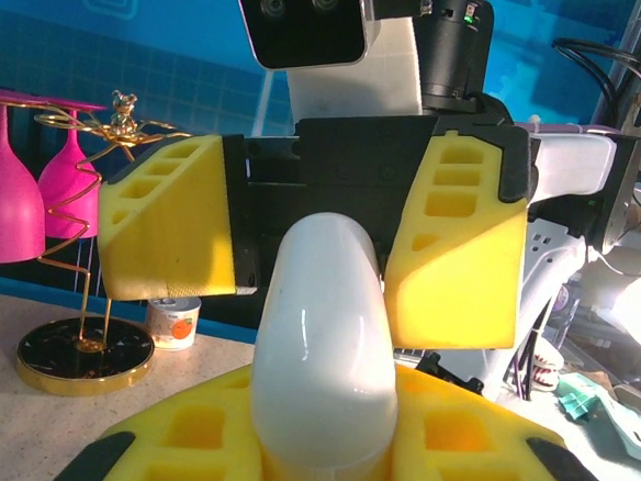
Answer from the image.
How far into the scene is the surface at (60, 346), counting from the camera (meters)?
About 0.524 m from the camera.
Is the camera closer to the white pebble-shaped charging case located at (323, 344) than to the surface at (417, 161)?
yes
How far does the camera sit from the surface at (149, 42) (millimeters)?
The surface at (149, 42) sits about 623 mm away.
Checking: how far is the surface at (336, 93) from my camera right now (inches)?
It's roughly 6.4 in from the lens.
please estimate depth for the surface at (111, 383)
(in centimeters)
It's roughly 49.7 cm from the lens.
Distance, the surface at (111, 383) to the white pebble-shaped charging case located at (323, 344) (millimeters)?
Somewhere around 521 mm.
